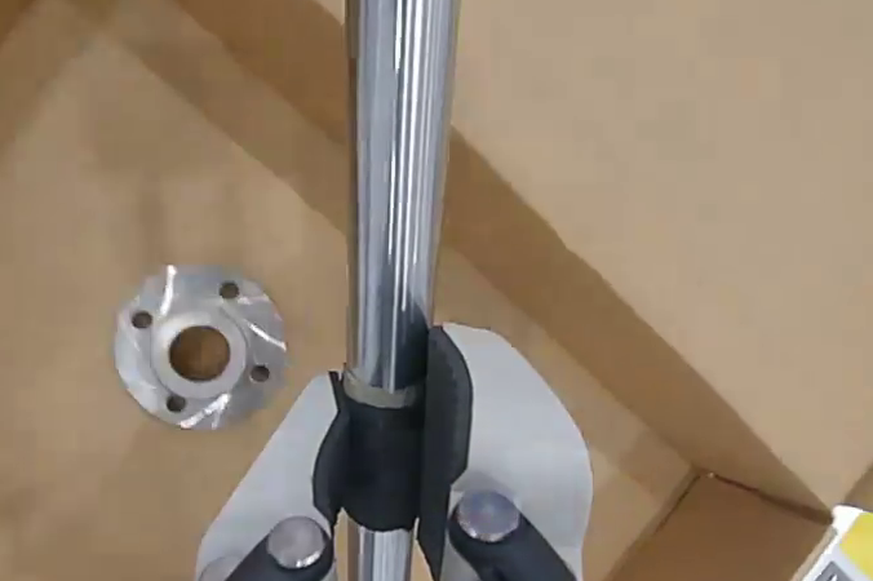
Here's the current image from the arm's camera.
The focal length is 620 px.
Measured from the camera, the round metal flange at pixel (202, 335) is 22cm away.
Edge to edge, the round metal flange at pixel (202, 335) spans 6cm.
